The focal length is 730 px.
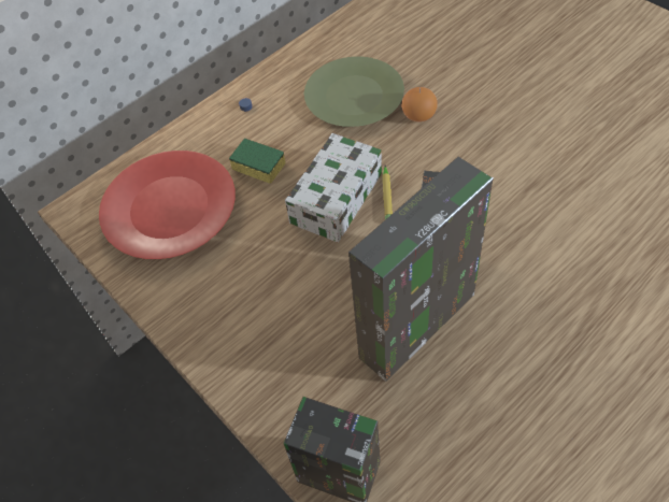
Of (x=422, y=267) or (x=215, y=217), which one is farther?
(x=215, y=217)

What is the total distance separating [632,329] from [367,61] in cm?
71.4

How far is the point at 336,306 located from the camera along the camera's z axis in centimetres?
115.5

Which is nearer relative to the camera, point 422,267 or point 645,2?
point 422,267

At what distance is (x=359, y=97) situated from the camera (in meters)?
1.411

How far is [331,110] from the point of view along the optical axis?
139.4 cm

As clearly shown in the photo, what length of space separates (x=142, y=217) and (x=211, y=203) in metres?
0.124

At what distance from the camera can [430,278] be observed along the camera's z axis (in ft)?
3.155

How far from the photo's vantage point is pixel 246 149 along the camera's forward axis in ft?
4.316

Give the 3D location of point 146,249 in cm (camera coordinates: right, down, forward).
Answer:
(-31.8, -0.2, 122.8)

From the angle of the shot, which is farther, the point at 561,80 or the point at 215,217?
the point at 561,80

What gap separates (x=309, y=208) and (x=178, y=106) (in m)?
0.679

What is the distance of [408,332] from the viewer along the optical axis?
1.021 m

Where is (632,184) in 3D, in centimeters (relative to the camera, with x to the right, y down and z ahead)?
(50.4, -11.3, 125.0)

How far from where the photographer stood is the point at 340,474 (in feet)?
2.940

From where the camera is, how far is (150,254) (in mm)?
1219

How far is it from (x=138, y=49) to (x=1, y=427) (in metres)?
1.176
